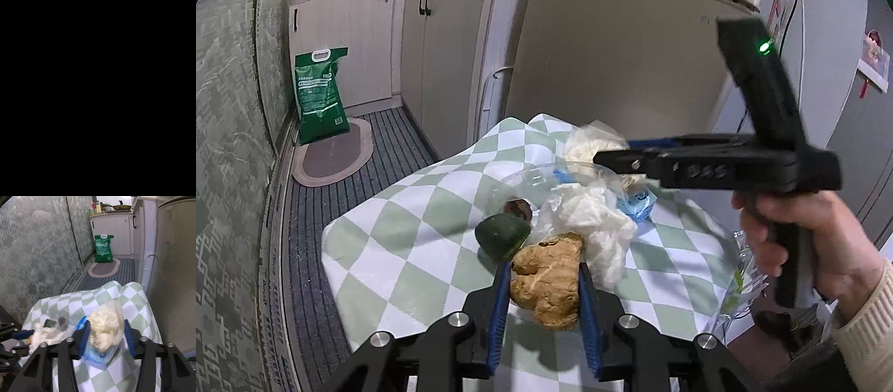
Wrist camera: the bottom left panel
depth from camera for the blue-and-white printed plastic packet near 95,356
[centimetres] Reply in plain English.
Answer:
The estimated depth of the blue-and-white printed plastic packet near 95,356 from the camera is 10.3 cm.
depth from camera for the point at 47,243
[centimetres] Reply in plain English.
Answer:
The estimated depth of the point at 47,243 from the camera is 53.9 cm.
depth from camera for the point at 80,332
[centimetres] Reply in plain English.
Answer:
The estimated depth of the point at 80,332 from the camera is 8.9 cm.
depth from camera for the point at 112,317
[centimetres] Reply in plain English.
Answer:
The estimated depth of the point at 112,317 from the camera is 11.5 cm.
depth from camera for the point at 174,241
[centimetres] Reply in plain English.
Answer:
The estimated depth of the point at 174,241 from the camera is 14.7 cm.
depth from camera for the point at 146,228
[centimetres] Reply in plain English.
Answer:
The estimated depth of the point at 146,228 from the camera is 30.2 cm.
